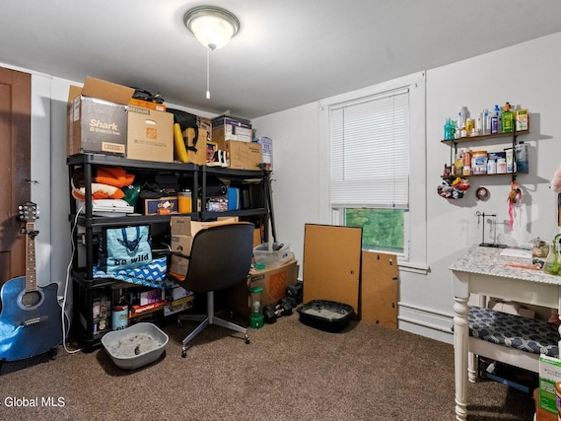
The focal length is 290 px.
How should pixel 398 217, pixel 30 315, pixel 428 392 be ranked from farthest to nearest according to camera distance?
pixel 398 217
pixel 30 315
pixel 428 392

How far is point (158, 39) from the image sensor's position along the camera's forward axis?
6.52ft

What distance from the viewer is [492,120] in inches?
83.4

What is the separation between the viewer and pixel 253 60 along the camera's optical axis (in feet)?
7.56

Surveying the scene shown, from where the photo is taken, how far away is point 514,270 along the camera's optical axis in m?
1.46

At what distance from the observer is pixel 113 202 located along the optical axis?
238cm

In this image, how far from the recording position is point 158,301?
2.68 metres

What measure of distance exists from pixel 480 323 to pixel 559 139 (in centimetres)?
139

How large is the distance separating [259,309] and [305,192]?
1387 millimetres

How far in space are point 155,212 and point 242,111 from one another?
1.74 meters

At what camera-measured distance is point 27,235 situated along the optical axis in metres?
2.20

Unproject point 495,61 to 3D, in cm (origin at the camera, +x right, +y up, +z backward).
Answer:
(160, 111, -218)

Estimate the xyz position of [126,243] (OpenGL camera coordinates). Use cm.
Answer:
(-127, -27, -242)

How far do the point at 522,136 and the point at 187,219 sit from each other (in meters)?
2.59

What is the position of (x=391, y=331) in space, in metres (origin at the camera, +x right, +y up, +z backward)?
(1.00, -1.08, -2.63)

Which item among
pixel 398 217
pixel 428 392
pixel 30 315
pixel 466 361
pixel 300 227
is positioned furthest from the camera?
pixel 300 227

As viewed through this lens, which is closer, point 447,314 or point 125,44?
point 125,44

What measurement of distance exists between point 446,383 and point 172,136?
281 centimetres

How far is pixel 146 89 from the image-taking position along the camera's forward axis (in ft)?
9.40

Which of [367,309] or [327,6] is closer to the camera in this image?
[327,6]

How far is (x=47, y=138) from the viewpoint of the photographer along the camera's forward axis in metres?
2.56

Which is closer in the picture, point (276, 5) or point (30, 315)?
point (276, 5)

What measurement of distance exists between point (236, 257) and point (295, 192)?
138cm
